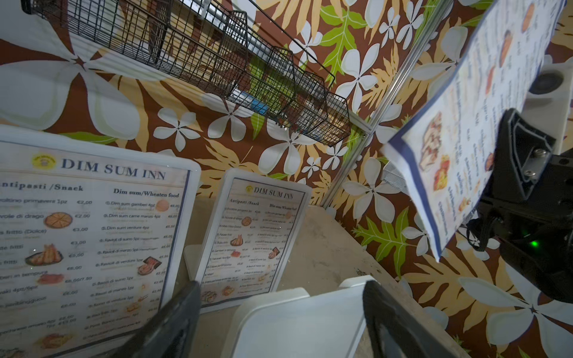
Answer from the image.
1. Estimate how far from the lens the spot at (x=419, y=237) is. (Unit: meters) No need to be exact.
0.72 m
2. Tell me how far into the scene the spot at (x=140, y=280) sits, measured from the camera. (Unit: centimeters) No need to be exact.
23 cm
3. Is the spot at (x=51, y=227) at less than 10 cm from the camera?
no
